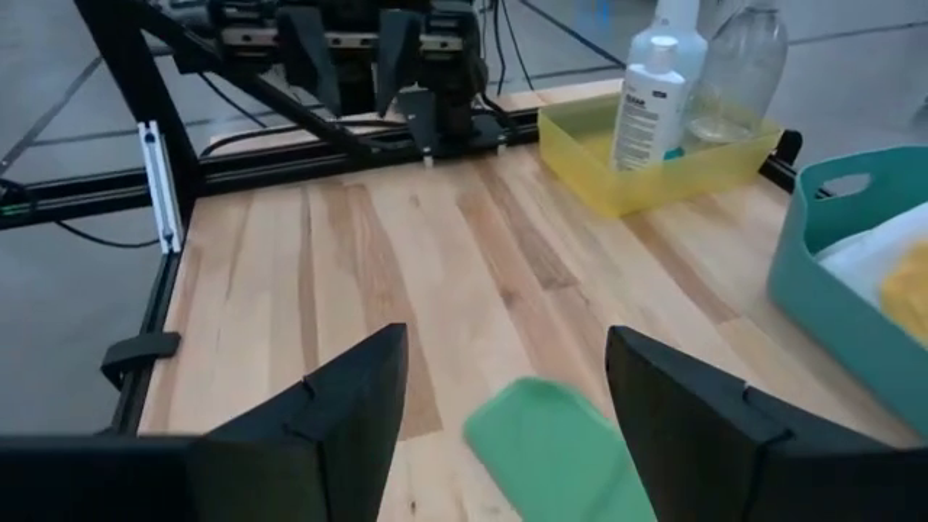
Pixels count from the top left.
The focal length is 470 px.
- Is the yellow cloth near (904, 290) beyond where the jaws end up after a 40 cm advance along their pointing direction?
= No.
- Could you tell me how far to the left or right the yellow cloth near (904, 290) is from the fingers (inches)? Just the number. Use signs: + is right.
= +12.9
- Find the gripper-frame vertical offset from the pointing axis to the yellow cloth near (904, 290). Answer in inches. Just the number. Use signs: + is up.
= -3.6
